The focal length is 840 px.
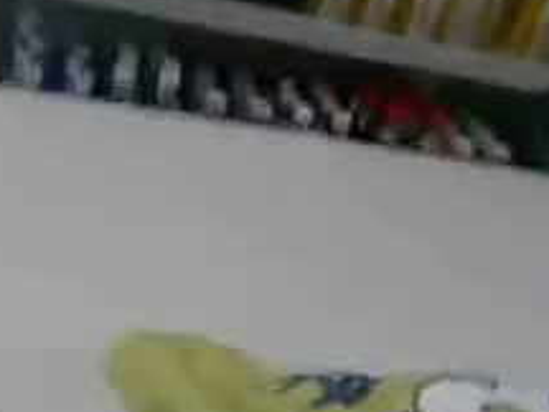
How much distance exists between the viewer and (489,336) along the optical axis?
407mm

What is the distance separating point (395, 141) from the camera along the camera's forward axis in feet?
4.712

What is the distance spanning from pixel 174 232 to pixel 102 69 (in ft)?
3.167

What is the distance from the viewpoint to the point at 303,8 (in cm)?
133.0

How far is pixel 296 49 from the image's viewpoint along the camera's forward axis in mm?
1560

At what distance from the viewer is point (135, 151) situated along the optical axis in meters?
0.499

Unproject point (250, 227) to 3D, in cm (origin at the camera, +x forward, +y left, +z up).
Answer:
(44.6, 1.4, -1.2)

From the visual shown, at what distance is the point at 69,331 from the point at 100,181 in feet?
0.469

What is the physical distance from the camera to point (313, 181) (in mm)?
525

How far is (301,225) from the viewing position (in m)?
0.466

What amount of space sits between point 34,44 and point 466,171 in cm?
93.3

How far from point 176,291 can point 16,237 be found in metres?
0.077

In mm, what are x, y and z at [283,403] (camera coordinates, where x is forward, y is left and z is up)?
(310, -2, -73)

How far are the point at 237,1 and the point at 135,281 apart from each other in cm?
95.2

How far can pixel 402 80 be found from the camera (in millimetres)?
1546

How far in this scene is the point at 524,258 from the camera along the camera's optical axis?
0.505 m

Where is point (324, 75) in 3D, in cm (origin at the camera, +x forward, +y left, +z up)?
(158.0, -8.4, 23.8)

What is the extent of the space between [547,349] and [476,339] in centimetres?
3.8
